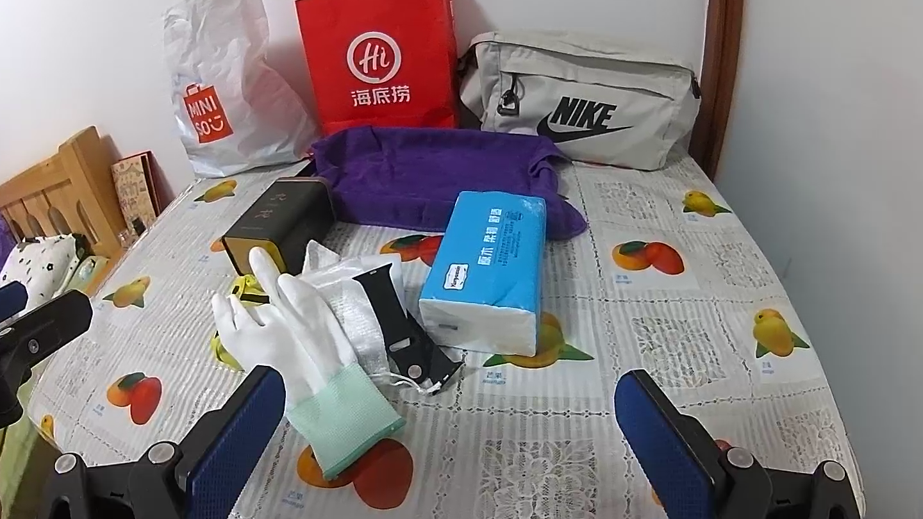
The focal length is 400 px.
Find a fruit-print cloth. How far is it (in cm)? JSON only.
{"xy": [528, 505], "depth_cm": 21.1}
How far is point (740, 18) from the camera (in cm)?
46.8
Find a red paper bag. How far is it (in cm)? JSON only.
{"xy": [378, 45], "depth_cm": 53.2}
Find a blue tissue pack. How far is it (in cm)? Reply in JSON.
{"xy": [481, 291], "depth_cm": 28.9}
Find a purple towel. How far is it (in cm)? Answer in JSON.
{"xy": [403, 179], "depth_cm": 53.8}
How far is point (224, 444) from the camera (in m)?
0.070
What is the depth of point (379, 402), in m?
0.261
